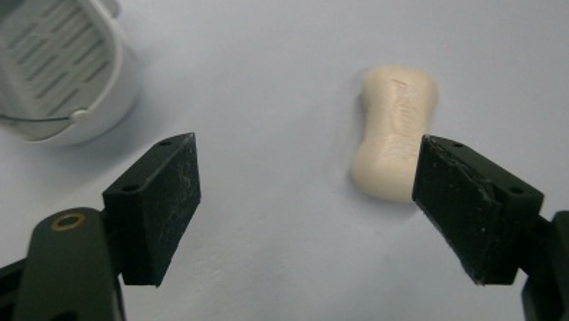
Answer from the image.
What depth would a depth sensor at the camera report for point <428, 27>, in inches? Return JSON.

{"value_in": 10.0}

Guess how far point <396, 153> is from the lens. (in inches) Return JSON.

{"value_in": 7.2}

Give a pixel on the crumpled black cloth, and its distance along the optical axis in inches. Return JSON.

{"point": null, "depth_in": null}

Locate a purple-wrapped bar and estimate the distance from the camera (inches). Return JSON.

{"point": null, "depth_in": null}

